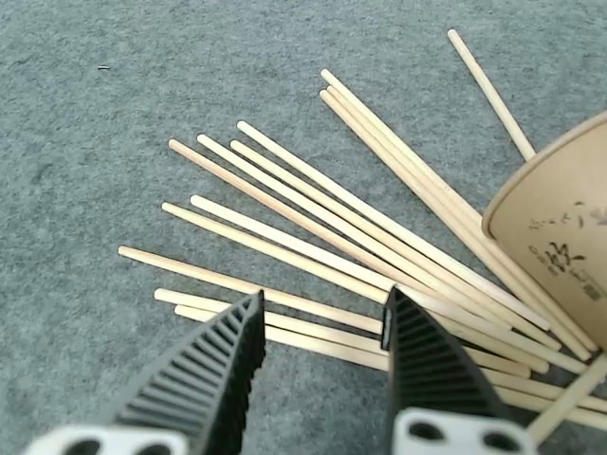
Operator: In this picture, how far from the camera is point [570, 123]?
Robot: About 23.1cm.
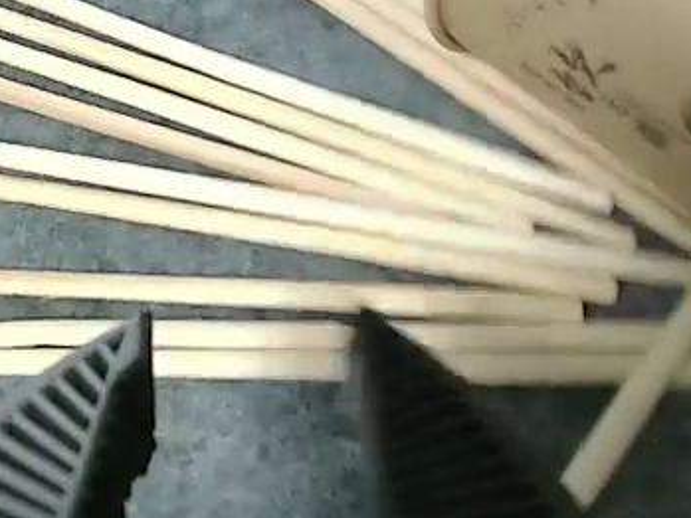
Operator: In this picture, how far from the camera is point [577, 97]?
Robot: About 14.7cm.
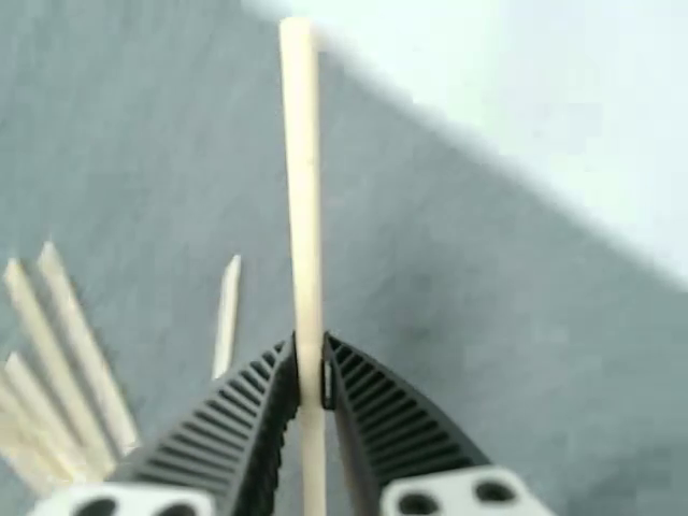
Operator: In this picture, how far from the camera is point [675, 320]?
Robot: About 45.4cm.
